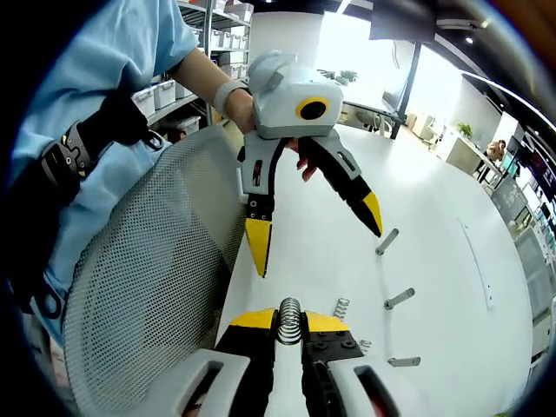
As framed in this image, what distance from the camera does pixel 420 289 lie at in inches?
9.39

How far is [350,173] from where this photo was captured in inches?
7.24

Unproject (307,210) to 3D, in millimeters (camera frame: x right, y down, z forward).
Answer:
(41, -18, 332)

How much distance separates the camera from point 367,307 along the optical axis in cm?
22.3

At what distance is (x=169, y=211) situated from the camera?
21.1cm

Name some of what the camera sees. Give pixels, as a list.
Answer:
- mesh chair (148, 287)

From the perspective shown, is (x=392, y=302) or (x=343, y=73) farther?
(x=343, y=73)

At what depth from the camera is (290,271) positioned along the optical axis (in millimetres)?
255

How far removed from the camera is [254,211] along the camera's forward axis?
152 millimetres

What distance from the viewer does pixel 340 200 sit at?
35.9 centimetres

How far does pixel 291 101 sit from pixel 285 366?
0.269 m

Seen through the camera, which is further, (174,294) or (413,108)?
(413,108)

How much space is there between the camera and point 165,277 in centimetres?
18.6

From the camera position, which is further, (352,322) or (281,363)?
(352,322)

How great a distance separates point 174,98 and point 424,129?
14.363 ft

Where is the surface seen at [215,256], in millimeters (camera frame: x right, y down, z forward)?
(-109, 56, 268)

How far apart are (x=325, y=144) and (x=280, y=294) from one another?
0.629ft

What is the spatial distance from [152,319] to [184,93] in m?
1.963
